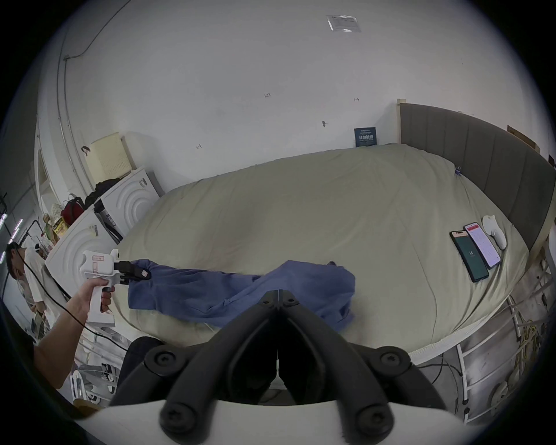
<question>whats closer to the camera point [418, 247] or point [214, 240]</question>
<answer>point [418, 247]</answer>
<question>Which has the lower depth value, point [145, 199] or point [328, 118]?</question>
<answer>point [328, 118]</answer>
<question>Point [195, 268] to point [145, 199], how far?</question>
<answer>1217 millimetres</answer>
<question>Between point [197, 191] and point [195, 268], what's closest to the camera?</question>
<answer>point [195, 268]</answer>
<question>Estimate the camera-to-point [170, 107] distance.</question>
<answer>926 millimetres</answer>
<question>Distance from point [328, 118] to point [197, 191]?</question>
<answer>1035 millimetres</answer>
